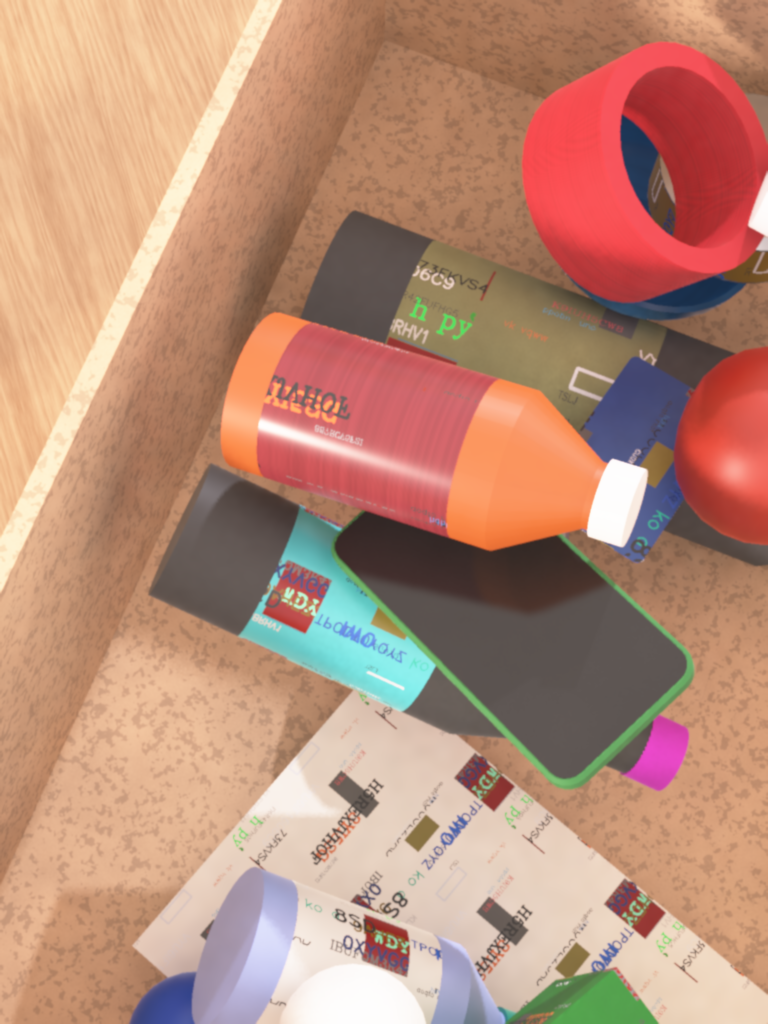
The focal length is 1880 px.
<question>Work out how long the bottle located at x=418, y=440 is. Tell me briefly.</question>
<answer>That's around 15.9 centimeters.</answer>
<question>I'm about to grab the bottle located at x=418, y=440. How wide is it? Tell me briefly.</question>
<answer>About 6.1 centimeters, judging by the image.</answer>
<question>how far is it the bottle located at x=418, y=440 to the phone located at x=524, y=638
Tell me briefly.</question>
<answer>8.8 centimeters</answer>
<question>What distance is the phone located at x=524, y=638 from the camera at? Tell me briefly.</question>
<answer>The camera is 71.3 centimeters from the phone located at x=524, y=638.</answer>
